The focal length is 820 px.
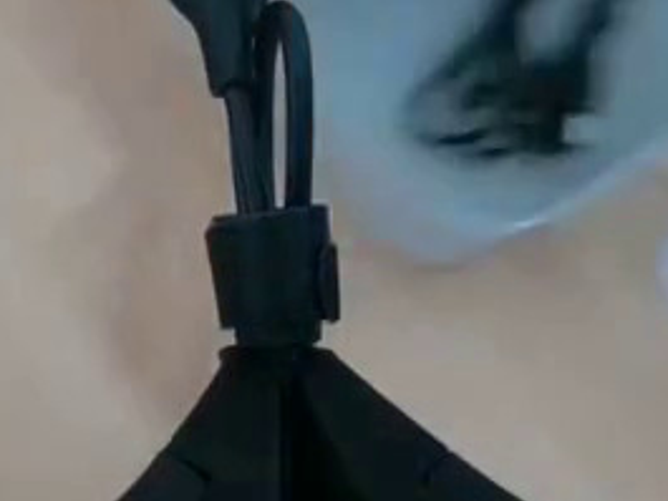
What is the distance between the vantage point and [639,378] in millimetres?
291

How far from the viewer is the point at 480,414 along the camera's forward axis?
0.281 metres

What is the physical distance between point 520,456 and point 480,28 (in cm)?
15.4

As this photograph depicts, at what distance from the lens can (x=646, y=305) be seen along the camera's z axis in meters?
0.298

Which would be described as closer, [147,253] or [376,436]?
[376,436]

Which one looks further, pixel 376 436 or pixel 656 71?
pixel 656 71

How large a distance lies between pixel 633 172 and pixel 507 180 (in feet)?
0.142

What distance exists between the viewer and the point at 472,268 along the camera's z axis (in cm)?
29.4

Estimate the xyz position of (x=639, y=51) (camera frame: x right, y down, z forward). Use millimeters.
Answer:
(110, -73, 320)

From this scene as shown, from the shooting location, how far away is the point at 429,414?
0.279 meters

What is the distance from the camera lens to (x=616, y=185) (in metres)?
0.307

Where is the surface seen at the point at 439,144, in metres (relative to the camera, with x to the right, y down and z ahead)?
(0.036, -0.038, 0.301)

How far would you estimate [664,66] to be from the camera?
319mm

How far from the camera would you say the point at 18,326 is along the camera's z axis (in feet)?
0.874

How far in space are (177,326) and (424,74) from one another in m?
0.129

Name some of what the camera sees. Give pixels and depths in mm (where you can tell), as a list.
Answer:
- short black USB cable (260,76)
- thick collar (268,270): 105 mm

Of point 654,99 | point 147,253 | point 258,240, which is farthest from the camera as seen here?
point 654,99

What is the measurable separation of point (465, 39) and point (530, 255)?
84 millimetres
